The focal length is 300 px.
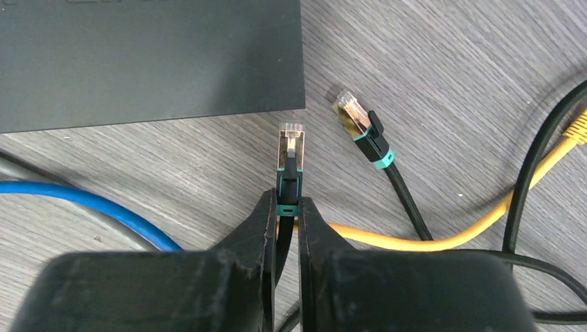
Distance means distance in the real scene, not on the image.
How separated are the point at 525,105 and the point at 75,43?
23.6cm

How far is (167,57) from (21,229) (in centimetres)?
11.5

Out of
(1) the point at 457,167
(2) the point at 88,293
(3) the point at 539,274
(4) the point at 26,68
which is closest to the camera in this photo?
(2) the point at 88,293

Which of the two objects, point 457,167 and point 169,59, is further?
point 457,167

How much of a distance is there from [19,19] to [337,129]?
149 mm

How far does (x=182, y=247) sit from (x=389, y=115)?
135 mm

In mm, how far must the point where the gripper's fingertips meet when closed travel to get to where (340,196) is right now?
36

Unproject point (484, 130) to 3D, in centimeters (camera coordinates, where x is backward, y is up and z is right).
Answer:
(-17.3, 2.1, 11.1)

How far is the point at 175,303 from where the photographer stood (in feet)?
0.101

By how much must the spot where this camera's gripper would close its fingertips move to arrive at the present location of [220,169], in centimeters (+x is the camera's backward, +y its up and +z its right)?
(-0.7, 1.5, -3.6)

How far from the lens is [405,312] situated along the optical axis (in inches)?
1.19

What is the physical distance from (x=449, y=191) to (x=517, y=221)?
4.5 cm

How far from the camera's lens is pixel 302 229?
3.83 inches

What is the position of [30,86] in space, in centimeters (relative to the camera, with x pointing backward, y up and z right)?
(-13.3, 3.6, -11.9)

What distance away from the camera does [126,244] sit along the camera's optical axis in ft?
0.526

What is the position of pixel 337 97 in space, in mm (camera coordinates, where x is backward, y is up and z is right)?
(-154, 36, 22)

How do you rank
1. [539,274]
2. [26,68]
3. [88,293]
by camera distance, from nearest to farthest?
[88,293]
[26,68]
[539,274]

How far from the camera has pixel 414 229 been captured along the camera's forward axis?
0.583ft

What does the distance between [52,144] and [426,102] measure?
0.625 feet

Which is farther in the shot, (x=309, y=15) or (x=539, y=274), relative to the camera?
(x=539, y=274)

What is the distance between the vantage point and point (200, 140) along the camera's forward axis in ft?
0.495

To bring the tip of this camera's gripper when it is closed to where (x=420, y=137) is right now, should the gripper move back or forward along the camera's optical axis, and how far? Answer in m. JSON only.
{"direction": "forward", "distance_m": 0.019}

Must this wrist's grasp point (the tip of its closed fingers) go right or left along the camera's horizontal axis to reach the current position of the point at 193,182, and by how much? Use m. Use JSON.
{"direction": "left", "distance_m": 0.050}

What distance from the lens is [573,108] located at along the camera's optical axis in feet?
0.582

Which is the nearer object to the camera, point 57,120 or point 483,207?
point 57,120

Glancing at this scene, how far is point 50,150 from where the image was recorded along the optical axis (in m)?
0.142

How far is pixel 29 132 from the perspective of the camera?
0.138 metres
